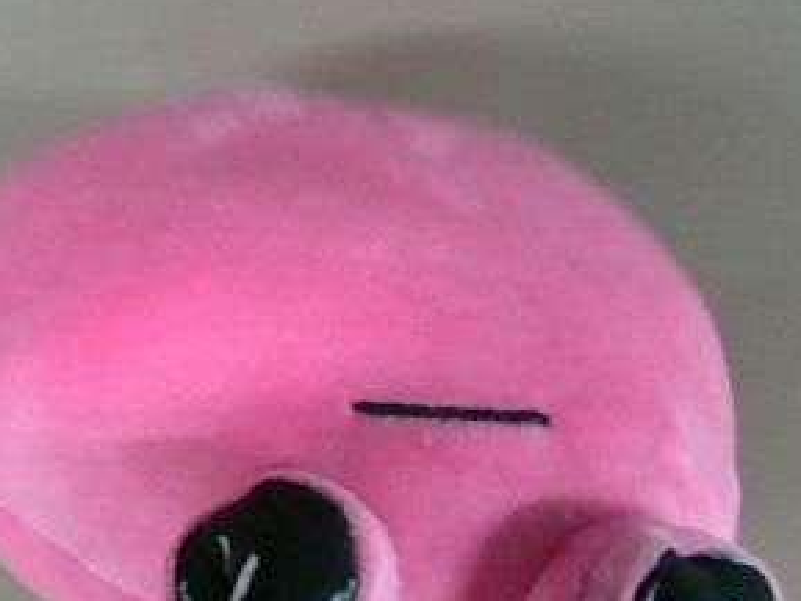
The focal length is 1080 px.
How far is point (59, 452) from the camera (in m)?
0.241
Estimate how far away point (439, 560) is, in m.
0.223
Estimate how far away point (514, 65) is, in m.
0.386
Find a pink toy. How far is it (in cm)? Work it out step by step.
Location: (284, 364)
Opposite edges: (9, 566), (733, 441)
Apparent size = √((733 − 9)² + (566 − 441)²) = 735 px
True size ≈ 18.0 cm
Depth = focal length × true size ÷ apparent size = 1080 × 18.0 ÷ 735 = 26.4 cm
